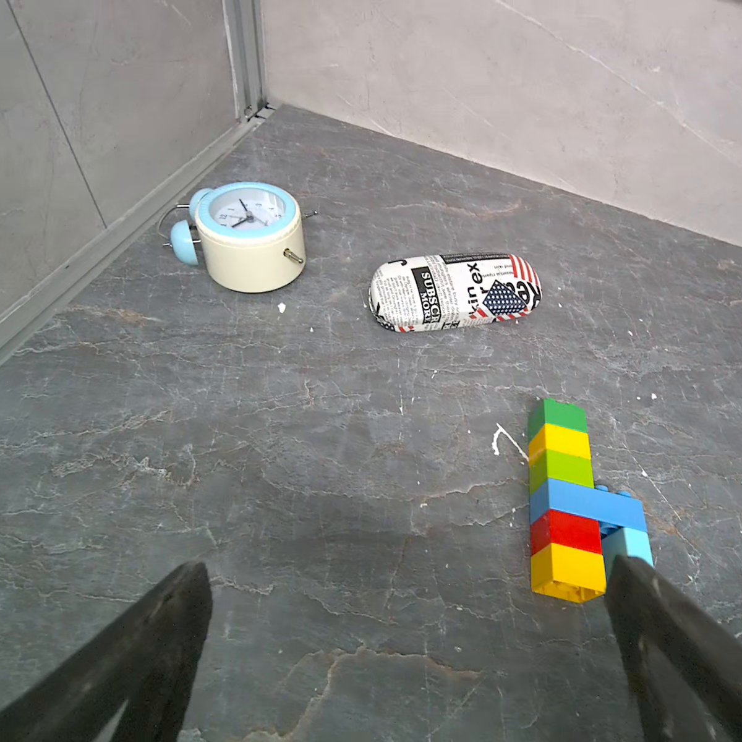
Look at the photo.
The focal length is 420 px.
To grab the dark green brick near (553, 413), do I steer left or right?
right
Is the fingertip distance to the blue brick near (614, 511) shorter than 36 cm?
Yes
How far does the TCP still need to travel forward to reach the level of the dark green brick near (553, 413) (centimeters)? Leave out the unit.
18.5
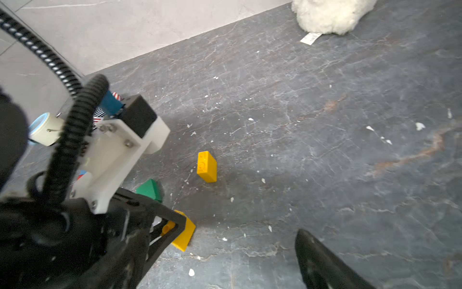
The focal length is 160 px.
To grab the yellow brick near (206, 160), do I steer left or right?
left
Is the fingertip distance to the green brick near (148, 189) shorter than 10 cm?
No
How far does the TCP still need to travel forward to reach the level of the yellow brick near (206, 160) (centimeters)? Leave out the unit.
13.2
